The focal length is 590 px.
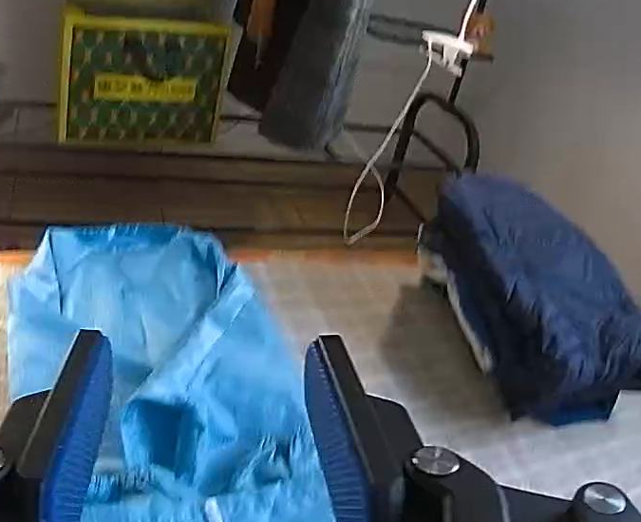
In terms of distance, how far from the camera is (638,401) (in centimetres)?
76.7

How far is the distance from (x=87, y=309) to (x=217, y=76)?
0.698m

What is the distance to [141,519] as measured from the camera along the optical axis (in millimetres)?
398

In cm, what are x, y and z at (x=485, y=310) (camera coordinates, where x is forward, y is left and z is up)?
(67.9, -19.8, -6.0)

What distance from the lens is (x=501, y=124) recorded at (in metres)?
1.834

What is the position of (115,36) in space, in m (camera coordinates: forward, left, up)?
(1.005, 0.380, 0.426)

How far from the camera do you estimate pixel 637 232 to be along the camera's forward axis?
4.577 feet

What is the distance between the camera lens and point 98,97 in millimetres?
1061

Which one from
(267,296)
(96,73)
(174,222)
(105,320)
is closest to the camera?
(105,320)

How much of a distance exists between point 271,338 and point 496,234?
0.314 meters

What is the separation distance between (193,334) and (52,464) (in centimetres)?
52.1

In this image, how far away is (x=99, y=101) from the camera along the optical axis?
1.067m

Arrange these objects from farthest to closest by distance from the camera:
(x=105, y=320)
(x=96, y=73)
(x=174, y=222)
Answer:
1. (x=174, y=222)
2. (x=96, y=73)
3. (x=105, y=320)

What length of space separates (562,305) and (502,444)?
7.18 inches

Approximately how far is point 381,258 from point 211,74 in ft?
1.762

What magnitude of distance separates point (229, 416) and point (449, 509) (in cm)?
46.2

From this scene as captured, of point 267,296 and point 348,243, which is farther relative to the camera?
point 348,243

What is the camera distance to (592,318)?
691mm

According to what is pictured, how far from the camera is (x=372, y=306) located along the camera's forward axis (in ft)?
2.556

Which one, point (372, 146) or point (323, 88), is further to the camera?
point (372, 146)

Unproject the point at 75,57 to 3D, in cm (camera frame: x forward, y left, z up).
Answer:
(99.6, 45.8, 38.7)

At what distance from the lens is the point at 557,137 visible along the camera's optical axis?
5.358 ft
